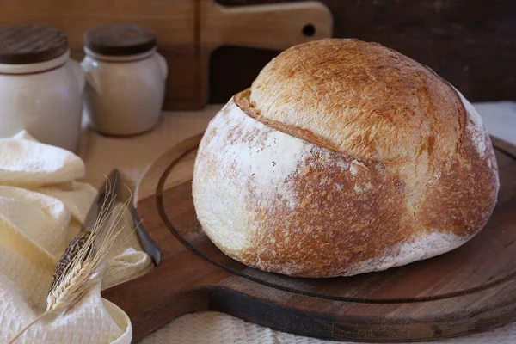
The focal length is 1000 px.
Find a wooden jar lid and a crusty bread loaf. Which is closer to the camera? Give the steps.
Wooden jar lid: at (119, 39), depth ≈ 96.6 cm
Crusty bread loaf: at (345, 163), depth ≈ 73.7 cm
Comparison: 73.7 < 96.6
Answer: crusty bread loaf
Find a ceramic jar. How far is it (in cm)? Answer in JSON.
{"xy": [123, 79], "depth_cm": 97.0}
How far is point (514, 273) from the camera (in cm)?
77.6
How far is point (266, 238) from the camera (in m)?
0.749
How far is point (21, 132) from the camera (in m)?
0.900
